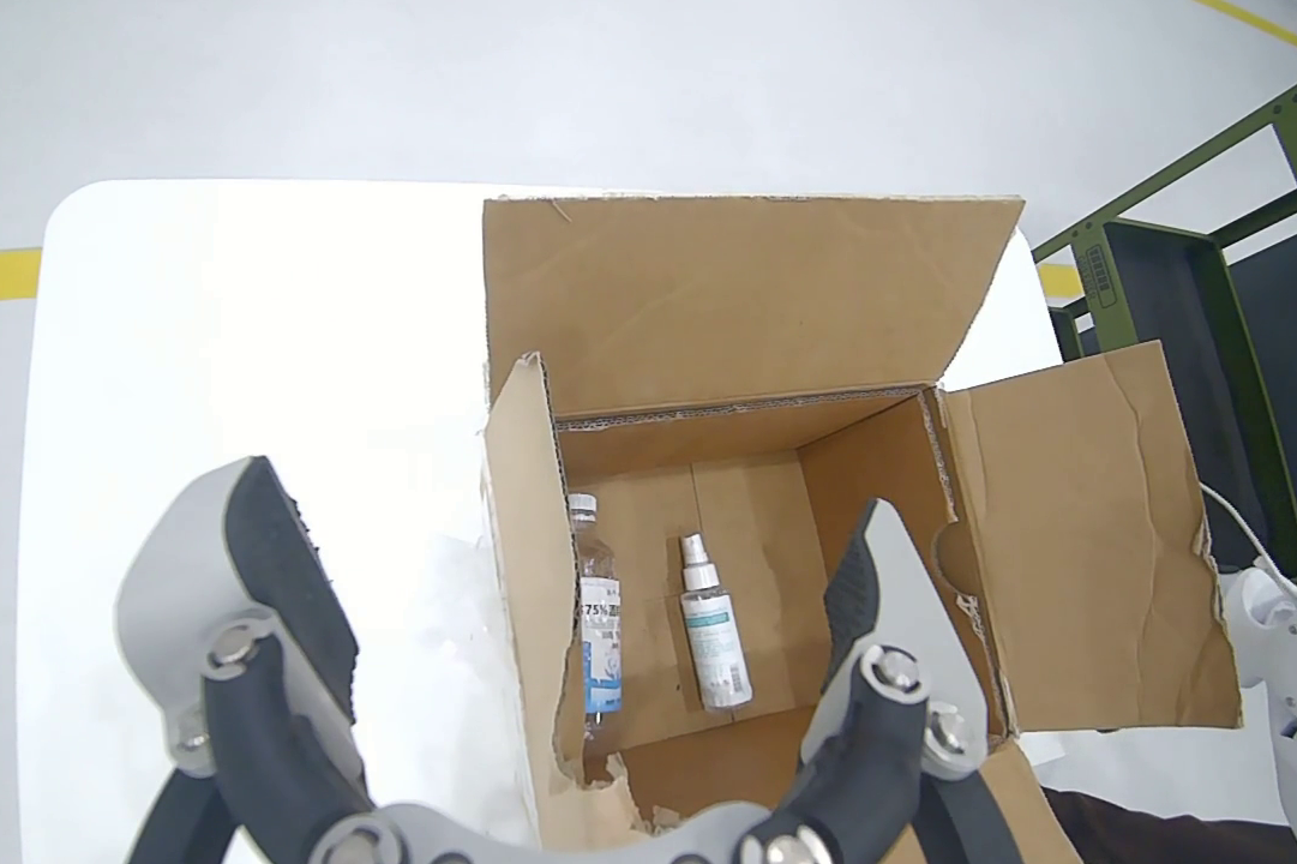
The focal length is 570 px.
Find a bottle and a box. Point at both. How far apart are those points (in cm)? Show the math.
Bottle: at (712, 629), depth ≈ 44.5 cm
Box: at (727, 369), depth ≈ 33.0 cm
Gap in the image plane ≈ 18.1 cm
Depth gap = 44.5 - 33.0 = 11.5 cm
Distance = √(gap in the image plane² + depth gap²) = √(18.1² + 11.5²) = 21.4 cm
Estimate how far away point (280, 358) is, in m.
0.457
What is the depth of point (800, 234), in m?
0.278
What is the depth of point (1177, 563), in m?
0.310
